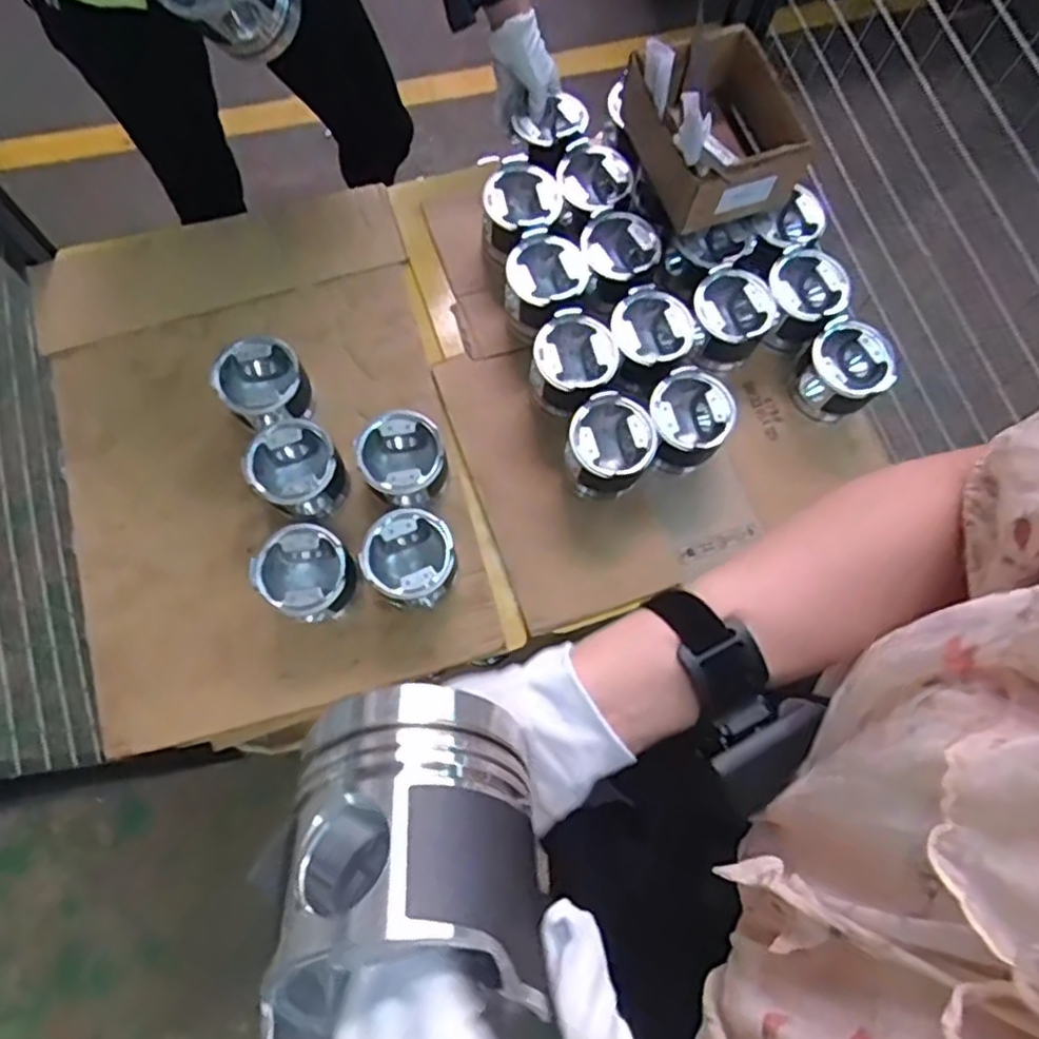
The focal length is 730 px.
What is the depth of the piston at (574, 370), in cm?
89.5
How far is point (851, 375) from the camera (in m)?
0.860
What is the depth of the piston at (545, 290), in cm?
91.6
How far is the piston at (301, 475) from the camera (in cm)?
85.5
